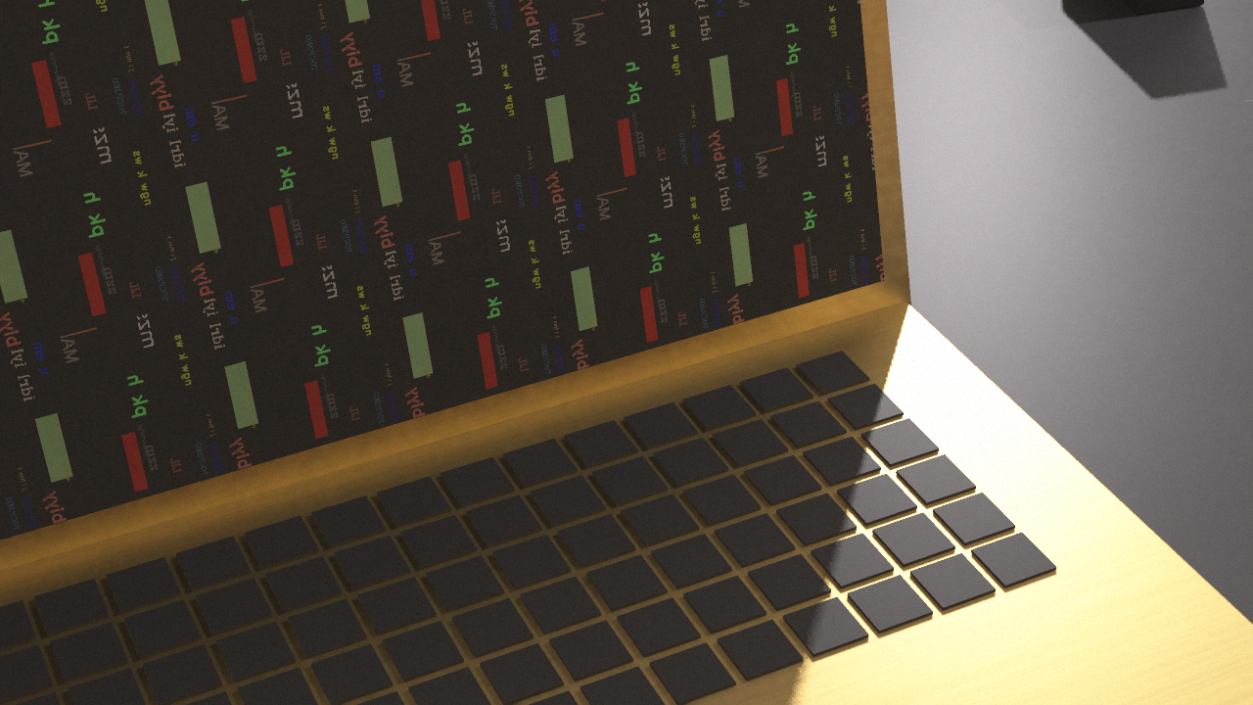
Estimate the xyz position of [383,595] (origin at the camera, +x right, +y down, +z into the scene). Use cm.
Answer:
(-6.3, 6.3, 54.5)

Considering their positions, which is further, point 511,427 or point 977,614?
point 511,427

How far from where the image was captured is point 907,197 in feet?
2.387

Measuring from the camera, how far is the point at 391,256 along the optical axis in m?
0.577

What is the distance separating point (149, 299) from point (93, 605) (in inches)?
3.20

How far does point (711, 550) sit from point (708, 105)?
13.3cm

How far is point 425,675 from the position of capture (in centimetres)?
52.1

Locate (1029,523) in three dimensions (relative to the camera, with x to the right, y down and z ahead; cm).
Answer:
(10.9, 4.6, 56.4)

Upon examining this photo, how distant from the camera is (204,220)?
0.552m

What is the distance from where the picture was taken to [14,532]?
55.6cm

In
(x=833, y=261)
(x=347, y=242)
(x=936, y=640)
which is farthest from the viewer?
(x=833, y=261)

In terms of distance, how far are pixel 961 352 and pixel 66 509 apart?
0.274 m

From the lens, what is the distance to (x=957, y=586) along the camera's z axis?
1.780 ft

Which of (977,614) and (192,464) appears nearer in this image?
(977,614)

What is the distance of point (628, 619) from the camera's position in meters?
0.535

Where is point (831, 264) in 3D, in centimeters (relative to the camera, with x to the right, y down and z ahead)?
(6.3, -2.7, 63.7)

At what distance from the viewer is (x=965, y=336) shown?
0.658 meters

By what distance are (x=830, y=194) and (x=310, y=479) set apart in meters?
0.177

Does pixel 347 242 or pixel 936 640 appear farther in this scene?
pixel 347 242

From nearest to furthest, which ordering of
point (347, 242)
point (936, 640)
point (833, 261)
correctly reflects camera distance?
point (936, 640) → point (347, 242) → point (833, 261)

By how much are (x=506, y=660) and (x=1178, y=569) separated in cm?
17.7

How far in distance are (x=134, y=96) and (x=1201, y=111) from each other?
1.361ft

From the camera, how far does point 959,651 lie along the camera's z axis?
524 millimetres
